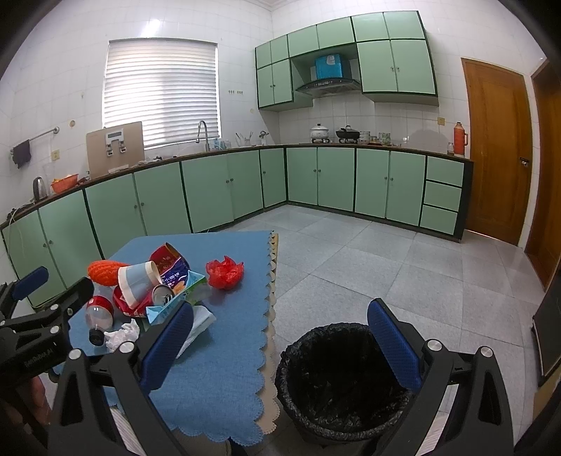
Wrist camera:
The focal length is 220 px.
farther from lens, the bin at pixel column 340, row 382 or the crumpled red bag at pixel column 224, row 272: bin
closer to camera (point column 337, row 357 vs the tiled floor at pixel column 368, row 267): point column 337, row 357
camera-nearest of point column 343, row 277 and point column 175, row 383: point column 175, row 383
